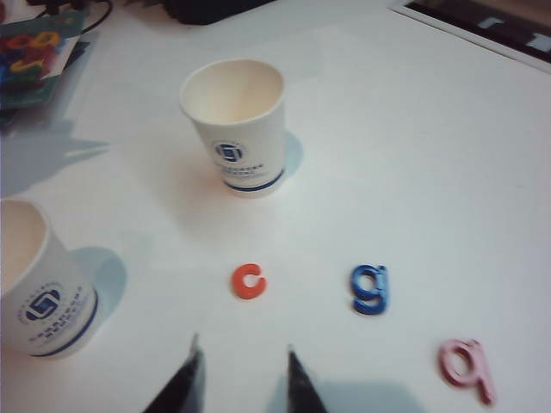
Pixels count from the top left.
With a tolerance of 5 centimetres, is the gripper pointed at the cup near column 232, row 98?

Yes

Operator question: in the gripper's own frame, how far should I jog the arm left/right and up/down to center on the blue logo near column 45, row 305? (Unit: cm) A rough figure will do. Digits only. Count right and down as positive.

-12, 7

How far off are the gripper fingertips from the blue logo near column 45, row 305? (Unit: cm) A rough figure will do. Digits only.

16

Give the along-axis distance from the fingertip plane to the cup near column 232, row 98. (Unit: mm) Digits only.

235

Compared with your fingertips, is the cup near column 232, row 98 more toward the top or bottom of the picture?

Top

